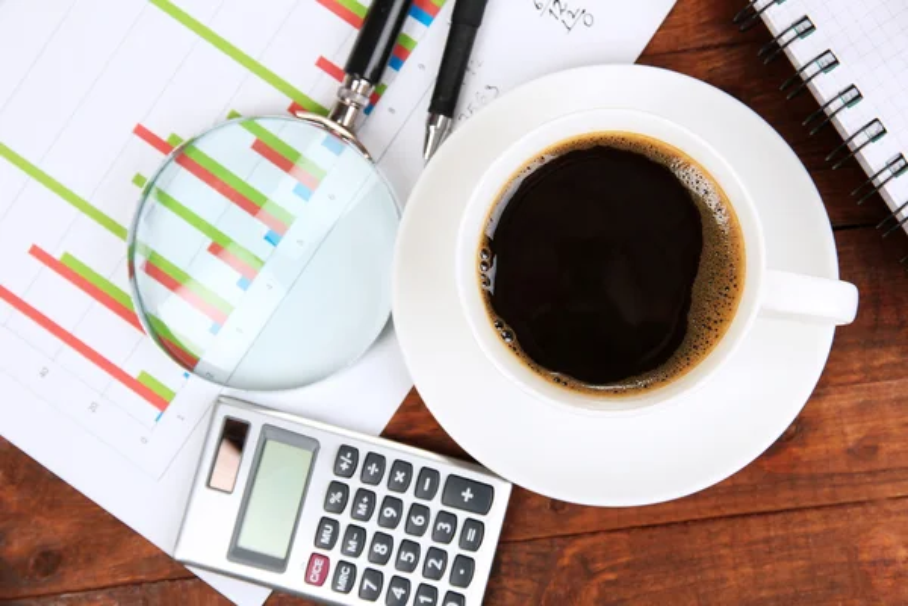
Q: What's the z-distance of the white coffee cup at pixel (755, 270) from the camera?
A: 13.4 inches
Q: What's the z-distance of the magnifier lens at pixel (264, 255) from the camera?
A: 16.9 inches
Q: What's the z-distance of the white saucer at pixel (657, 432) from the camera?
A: 15.6 inches
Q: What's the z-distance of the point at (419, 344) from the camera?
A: 15.4 inches
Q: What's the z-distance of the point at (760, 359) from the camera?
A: 15.3 inches
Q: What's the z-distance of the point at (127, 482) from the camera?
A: 17.2 inches
